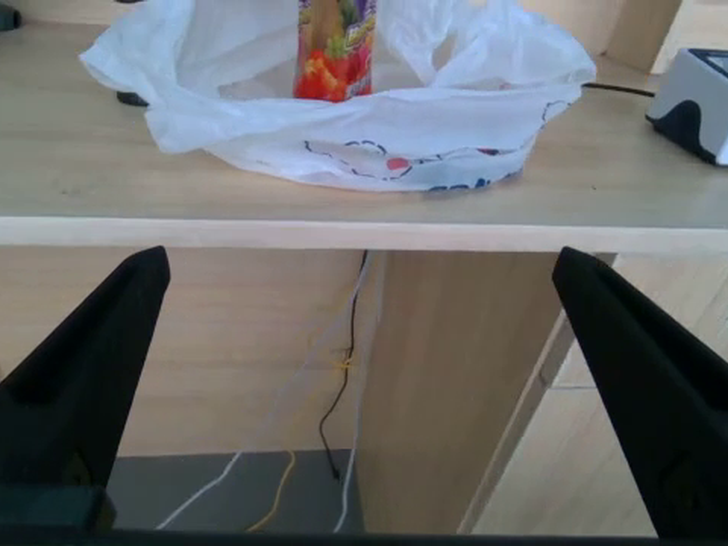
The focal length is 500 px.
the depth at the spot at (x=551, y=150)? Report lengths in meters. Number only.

0.397

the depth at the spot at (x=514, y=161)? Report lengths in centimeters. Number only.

34.0

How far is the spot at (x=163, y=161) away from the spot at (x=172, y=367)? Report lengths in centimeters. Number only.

73.9

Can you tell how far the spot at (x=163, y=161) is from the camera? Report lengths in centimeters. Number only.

32.7

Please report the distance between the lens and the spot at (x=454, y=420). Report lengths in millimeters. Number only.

571

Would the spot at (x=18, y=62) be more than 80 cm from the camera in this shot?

no

